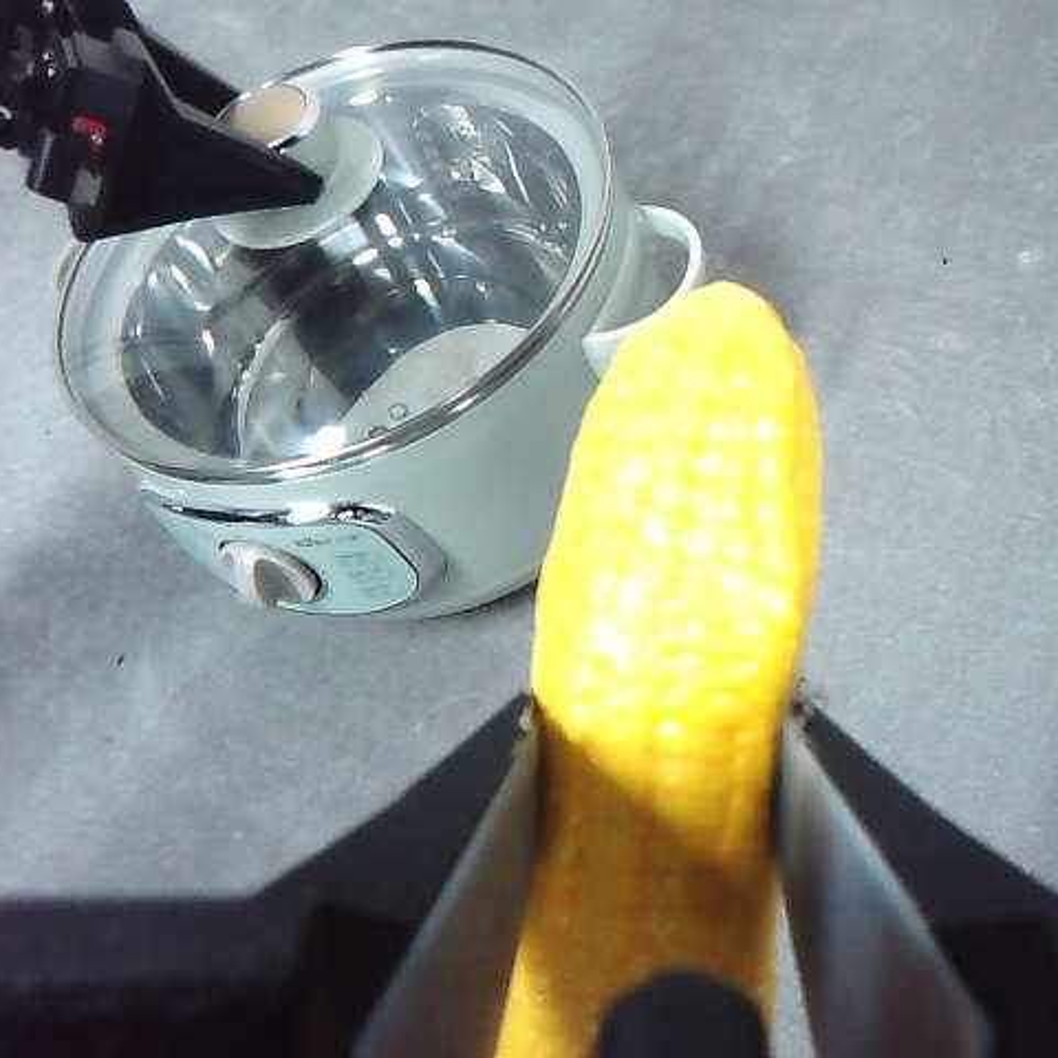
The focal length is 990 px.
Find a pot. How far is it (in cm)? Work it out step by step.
Position in the image: (501, 472)
Opposite edges: (169, 529), (609, 152)
Size in pixels = √((609 - 169)² + (529 - 152)²) = 579 px
Real size ≈ 23.0 cm
Depth = focal length × real size / size in pixels = 990 × 23.0 / 579 = 39.3 cm
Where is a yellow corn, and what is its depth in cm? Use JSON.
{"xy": [686, 598], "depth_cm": 11.4}
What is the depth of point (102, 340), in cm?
42.5
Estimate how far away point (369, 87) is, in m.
0.451
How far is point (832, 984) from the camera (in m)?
0.101
